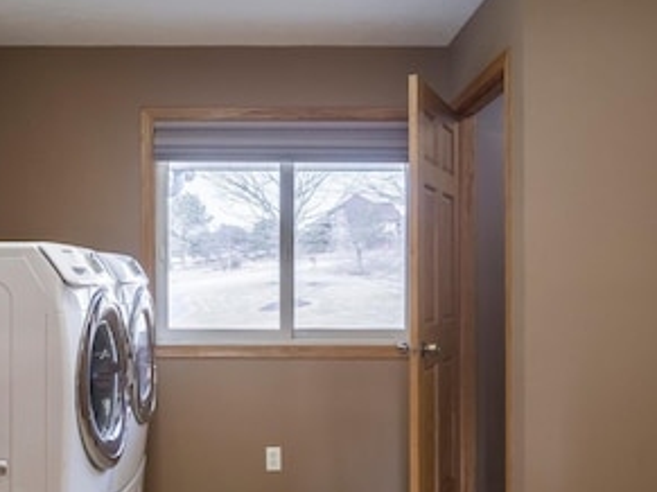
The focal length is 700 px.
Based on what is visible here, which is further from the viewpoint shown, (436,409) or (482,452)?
(482,452)

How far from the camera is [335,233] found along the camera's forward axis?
3.83 meters

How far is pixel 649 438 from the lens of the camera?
8.84 ft

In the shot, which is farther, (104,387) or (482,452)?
(482,452)

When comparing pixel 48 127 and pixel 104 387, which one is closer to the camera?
pixel 104 387

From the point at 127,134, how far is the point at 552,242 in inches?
82.0

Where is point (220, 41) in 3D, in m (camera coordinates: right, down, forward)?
(-0.55, -1.01, 3.52)

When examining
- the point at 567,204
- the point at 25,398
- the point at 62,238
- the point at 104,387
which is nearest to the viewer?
the point at 25,398

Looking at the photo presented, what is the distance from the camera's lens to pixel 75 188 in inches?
137

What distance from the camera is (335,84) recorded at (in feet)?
12.2

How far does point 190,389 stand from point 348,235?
117cm

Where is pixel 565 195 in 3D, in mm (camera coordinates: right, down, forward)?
(834, -175, 2711)

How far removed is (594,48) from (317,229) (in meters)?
1.59

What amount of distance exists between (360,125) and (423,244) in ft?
3.48

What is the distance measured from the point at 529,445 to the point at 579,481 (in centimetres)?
22

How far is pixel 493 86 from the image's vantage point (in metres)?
3.13

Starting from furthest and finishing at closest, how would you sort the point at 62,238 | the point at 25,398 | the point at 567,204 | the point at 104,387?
1. the point at 62,238
2. the point at 567,204
3. the point at 104,387
4. the point at 25,398

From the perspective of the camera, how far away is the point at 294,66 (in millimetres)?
3675

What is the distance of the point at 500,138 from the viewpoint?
12.9 ft

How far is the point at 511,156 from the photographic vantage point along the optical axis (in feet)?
9.32

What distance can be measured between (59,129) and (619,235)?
2.59 metres

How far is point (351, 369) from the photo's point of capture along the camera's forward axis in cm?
366

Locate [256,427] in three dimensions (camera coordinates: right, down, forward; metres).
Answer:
(-0.38, 0.94, 3.56)
